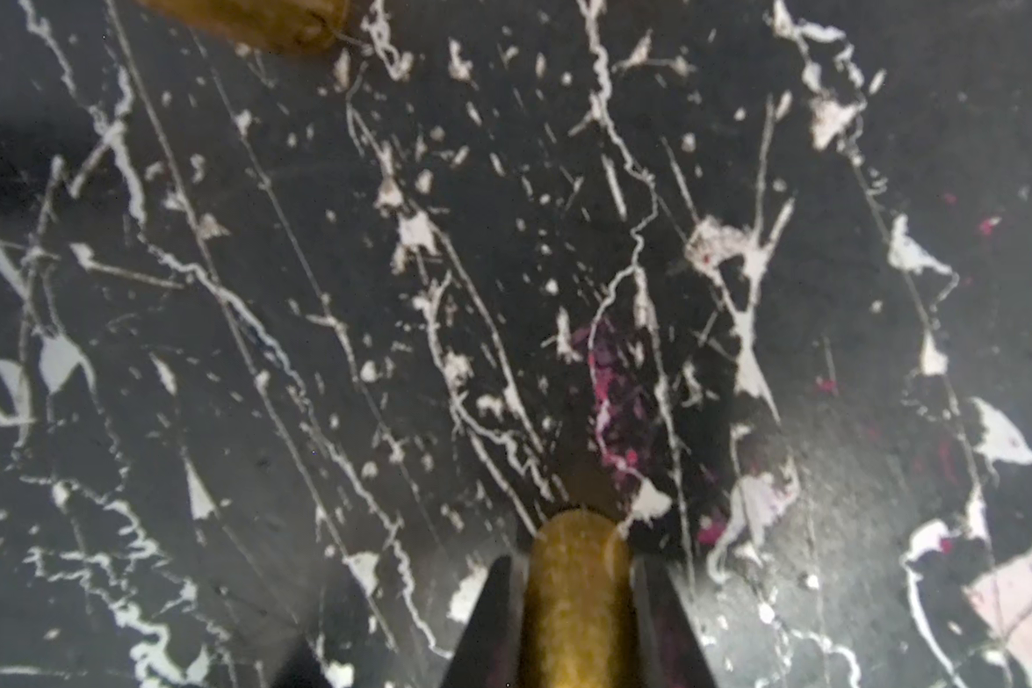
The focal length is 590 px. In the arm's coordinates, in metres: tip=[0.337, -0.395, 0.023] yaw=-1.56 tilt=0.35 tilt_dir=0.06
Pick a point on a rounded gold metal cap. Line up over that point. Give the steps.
Rounded gold metal cap: at (577, 657)
Where the gripper would land: (590, 593)
Offset right in the picture ≈ -0.001 m
Offset up in the picture ≈ 0.006 m (measured in the arm's xy plane; from this camera angle, the point appears below the landing spot)
Picture right, in the arm's axes = (cos(yaw), sin(yaw)) = (cos(-1.56), sin(-1.56)) = (0.011, -1.000)
Picture up, in the arm's axes = (-sin(yaw), cos(yaw)) = (1.000, 0.011)
Move = offset right × picture right + offset up × picture up = -0.001 × (0.011, -1.000) + 0.006 × (1.000, 0.011) = (0.006, 0.001) m
Goal = tip + move = (0.337, -0.395) + (0.006, 0.001) = (0.343, -0.394) m
Length of the move = √(0.006² + 0.001²) = 0.006 m
Already lined up (within 0.02 m)? 0.006 < 0.02, so yes
